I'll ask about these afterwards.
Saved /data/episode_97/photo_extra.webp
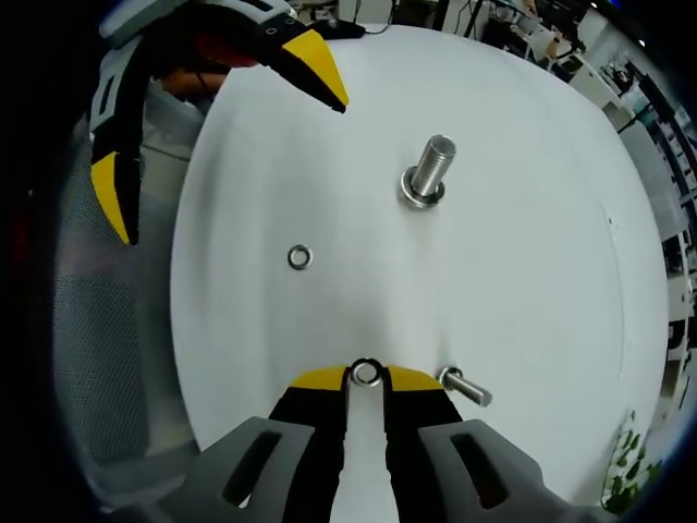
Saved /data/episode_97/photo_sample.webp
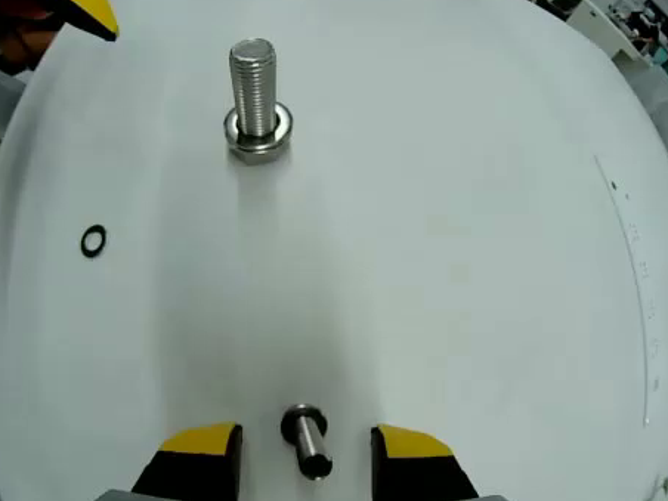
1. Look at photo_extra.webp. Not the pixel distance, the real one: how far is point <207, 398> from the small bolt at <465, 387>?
about 7.9 in
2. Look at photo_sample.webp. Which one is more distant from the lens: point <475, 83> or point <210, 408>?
point <475, 83>
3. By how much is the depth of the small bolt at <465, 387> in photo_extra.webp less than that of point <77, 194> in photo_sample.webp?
1.0 in
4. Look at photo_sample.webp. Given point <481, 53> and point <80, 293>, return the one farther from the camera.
point <481, 53>
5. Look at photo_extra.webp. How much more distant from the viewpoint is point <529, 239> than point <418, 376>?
about 3.2 in
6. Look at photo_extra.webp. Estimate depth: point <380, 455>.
about 5.4 in
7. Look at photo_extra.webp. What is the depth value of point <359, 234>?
about 6.9 in
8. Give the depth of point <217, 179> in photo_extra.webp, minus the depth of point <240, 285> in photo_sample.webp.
1.8 in
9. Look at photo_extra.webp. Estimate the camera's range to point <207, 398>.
about 5.7 in
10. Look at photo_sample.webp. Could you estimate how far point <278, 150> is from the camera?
about 6.5 in
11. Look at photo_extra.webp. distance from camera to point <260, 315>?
about 6.3 in
